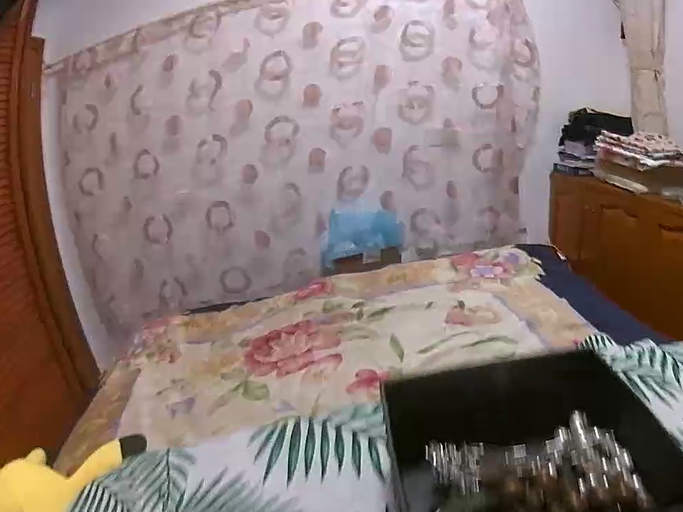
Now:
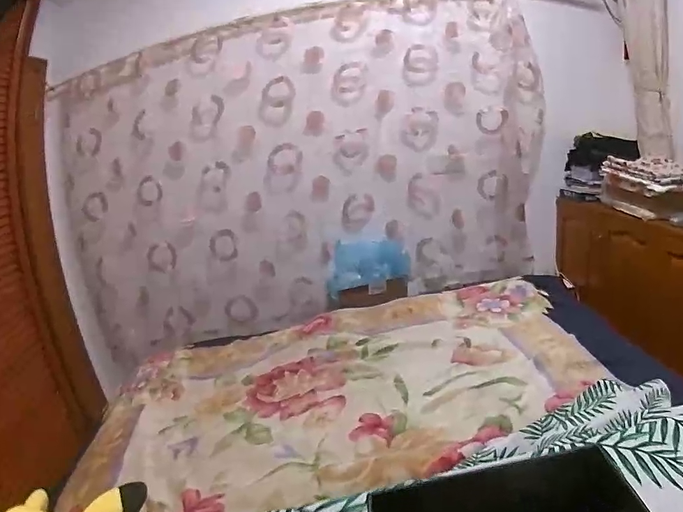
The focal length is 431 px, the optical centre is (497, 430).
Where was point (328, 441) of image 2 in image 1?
[326, 395]
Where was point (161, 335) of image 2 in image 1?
[155, 307]
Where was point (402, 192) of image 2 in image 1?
[398, 164]
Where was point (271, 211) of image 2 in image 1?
[267, 183]
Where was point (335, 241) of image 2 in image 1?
[330, 211]
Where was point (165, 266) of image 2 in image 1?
[161, 238]
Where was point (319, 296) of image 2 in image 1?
[314, 266]
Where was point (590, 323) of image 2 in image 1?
[581, 290]
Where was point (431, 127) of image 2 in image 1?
[427, 101]
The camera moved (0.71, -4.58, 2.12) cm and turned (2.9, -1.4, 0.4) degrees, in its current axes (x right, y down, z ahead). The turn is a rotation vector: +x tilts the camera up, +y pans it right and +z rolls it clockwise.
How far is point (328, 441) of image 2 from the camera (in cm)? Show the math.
Same point in image 1: (326, 395)
Lens distortion: too large to triangulate
Depth: about 77.3 cm
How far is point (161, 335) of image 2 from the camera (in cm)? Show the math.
Same point in image 1: (155, 307)
Lens distortion: too large to triangulate
Depth: about 153.8 cm
